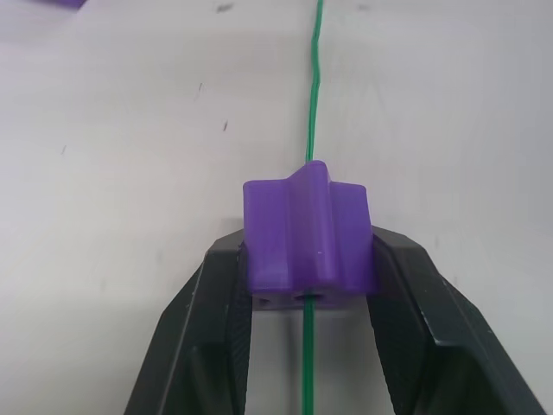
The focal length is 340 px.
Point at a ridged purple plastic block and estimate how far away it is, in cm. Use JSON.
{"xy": [308, 233], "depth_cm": 7.9}
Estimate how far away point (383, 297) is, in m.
0.075
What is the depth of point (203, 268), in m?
0.071
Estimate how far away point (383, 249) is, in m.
0.076
